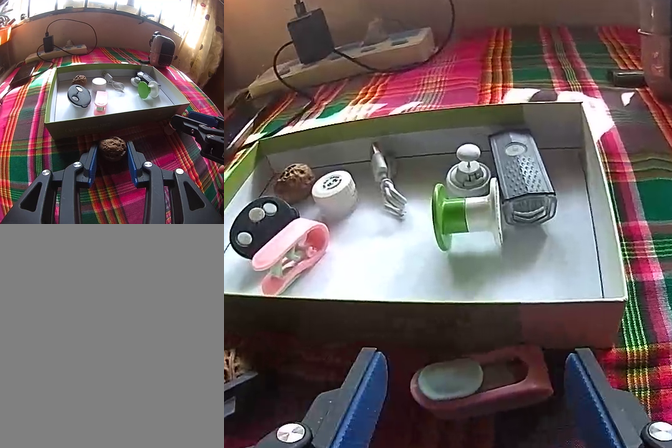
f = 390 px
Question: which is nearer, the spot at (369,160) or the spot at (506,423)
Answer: spot at (506,423)

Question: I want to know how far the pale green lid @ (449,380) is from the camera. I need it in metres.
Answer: 0.124

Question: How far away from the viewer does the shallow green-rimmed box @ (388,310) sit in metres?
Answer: 0.139

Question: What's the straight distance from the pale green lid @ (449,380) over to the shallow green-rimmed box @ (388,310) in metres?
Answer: 0.035

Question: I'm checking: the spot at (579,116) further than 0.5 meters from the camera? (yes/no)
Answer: No

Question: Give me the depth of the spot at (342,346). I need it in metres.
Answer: 0.167

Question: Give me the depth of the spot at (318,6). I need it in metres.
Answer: 0.492

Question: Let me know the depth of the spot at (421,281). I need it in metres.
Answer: 0.186

